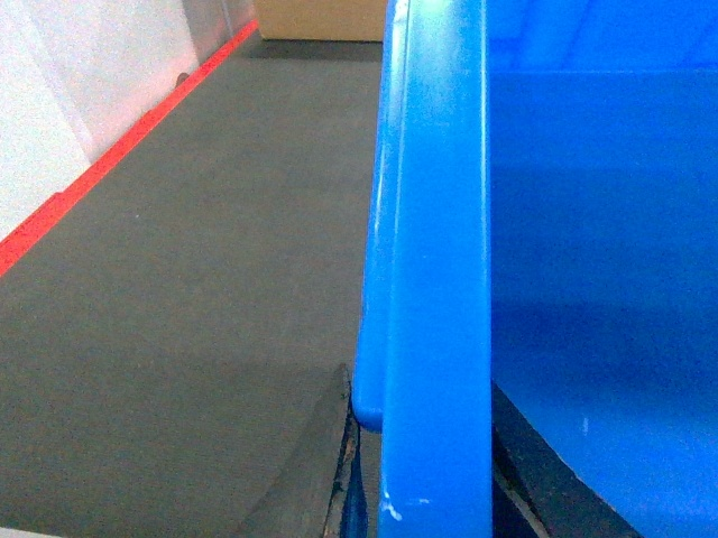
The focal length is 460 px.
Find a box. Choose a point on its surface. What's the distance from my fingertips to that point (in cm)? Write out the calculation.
Where the fingertips would meet: at (409, 382), depth ≈ 10.0 cm
Box: at (436, 280), depth ≈ 6.9 cm
Ahead = object depth - fingertip depth = 6.9 - 10.0 = -3.1 cm
Right of the fingertips ≈ 0.1 cm
Down from the fingertips ≈ -2.2 cm
Total distance = √(ahead² + right² + down²) = √((-3.1)² + 0.1² + (-2.2)²) = 3.8 cm
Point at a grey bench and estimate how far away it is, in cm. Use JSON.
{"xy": [192, 269], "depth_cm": 51.4}
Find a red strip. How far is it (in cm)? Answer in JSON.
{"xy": [123, 146], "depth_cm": 75.4}
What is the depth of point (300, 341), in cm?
43.1
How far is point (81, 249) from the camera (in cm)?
55.5
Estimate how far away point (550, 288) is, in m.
0.243
